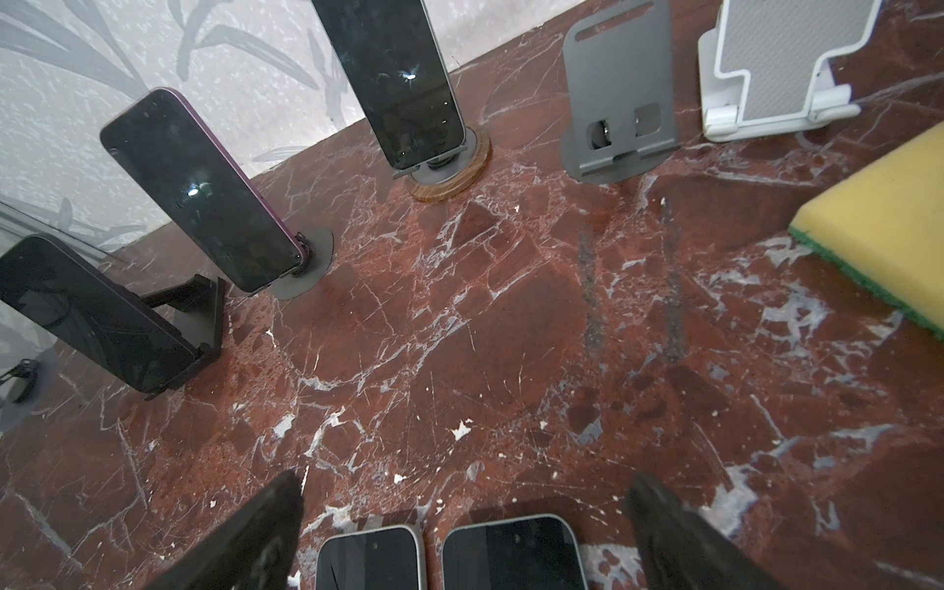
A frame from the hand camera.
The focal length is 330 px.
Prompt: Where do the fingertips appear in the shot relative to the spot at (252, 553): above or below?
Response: In the shot, the fingertips are above the spot at (252, 553).

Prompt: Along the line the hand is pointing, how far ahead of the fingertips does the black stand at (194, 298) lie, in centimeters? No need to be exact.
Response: Approx. 30 centimeters.

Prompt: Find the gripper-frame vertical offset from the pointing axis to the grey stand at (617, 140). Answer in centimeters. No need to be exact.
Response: The up/down offset of the grey stand at (617, 140) from the tool axis, in the gripper's frame, is 8 centimeters up.

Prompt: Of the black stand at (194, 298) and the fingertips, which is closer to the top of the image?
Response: The black stand at (194, 298) is closer to the top edge than the fingertips.

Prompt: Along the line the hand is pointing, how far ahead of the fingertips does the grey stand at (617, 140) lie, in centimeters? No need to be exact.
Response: Approx. 18 centimeters.

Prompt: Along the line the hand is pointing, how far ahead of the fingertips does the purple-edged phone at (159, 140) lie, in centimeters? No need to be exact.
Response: Approx. 21 centimeters.

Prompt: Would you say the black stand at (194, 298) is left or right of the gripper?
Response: The answer is left.

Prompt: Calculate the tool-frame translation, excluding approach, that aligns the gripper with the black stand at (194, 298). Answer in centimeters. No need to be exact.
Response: Shift 31 centimeters to the left and 9 centimeters down.

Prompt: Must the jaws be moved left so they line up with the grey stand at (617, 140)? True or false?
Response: false

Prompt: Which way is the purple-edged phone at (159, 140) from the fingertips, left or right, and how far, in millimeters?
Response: It's 218 millimeters to the left.

